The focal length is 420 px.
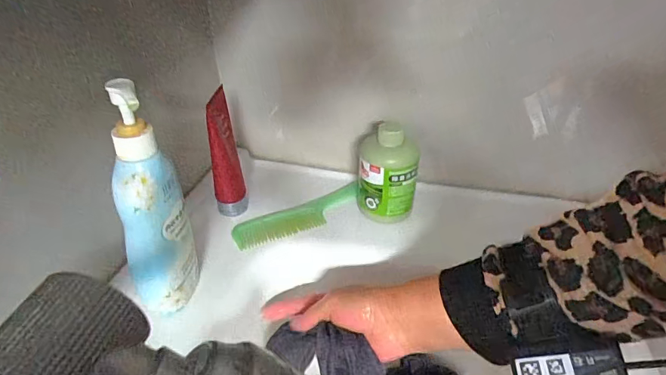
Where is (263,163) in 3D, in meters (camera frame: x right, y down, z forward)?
(-0.106, -0.036, 0.641)

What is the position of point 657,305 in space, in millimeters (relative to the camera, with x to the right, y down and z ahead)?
(202, 74, 263)

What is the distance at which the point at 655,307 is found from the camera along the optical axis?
0.264 meters

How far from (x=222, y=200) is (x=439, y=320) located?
29.6 centimetres

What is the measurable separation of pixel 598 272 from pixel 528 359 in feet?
0.250

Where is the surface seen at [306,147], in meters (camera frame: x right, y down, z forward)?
(-0.039, -0.060, 0.626)

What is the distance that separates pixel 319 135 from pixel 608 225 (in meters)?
0.400

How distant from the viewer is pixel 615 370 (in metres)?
0.277

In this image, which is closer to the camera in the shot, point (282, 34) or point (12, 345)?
point (12, 345)

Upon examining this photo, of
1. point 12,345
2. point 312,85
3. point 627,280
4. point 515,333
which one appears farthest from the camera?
point 312,85

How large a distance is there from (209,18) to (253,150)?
0.707ft

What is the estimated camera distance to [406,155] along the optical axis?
0.475m

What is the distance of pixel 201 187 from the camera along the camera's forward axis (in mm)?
554

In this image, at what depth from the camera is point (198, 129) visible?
0.535m

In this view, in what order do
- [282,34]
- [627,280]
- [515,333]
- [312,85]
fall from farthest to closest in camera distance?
[312,85] → [282,34] → [515,333] → [627,280]

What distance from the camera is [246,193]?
1.727ft

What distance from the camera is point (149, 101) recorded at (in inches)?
18.60

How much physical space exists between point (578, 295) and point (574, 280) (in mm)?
10

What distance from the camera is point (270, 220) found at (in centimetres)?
51.9

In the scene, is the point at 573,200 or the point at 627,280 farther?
the point at 573,200

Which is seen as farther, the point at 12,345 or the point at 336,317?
the point at 336,317

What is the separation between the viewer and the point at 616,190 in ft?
0.994

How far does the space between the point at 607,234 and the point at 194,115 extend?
449mm
